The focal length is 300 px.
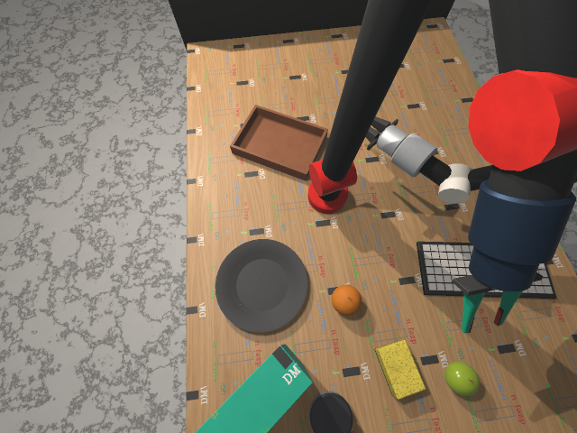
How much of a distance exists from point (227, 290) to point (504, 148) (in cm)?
60.5

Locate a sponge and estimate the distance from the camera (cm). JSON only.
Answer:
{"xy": [399, 369], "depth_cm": 61.3}

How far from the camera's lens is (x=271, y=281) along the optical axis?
719 millimetres

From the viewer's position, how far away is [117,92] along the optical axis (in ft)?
7.189

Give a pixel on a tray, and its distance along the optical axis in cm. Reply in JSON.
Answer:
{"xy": [279, 142], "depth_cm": 88.0}

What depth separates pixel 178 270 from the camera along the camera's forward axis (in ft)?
5.473

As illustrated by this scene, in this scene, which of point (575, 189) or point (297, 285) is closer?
point (297, 285)

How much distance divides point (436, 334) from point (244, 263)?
18.58 inches

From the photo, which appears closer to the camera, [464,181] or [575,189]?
[464,181]

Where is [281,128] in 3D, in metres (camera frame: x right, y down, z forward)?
(-0.020, -0.266, 0.899)

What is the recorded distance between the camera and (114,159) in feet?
6.440

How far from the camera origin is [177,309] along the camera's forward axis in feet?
5.199

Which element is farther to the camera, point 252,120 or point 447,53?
point 447,53

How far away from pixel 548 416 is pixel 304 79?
105.2 centimetres

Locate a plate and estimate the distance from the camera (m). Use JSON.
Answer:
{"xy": [261, 285], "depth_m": 0.716}

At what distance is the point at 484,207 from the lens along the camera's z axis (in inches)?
11.26

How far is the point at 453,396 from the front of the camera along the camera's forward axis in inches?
24.59

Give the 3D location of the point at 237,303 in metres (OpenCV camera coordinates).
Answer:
(-0.119, 0.204, 0.696)

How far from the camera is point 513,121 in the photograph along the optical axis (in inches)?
9.37

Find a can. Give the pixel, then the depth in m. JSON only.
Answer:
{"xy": [330, 413], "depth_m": 0.586}

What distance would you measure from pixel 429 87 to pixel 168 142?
5.418ft
